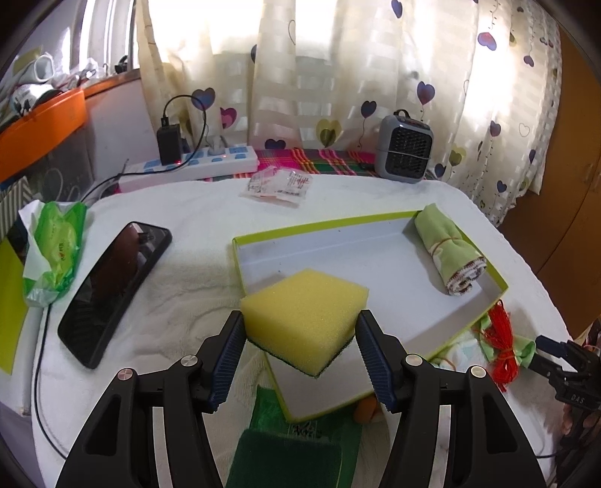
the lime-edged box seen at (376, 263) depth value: 0.24 meters
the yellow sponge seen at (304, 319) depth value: 0.11 meters
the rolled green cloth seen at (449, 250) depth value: 0.21 meters
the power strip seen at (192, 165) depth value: 0.34 meters
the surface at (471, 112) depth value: 0.44 meters
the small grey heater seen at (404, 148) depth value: 0.38 meters
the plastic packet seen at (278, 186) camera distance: 0.30 meters
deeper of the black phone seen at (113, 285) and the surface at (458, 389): the black phone seen at (113, 285)
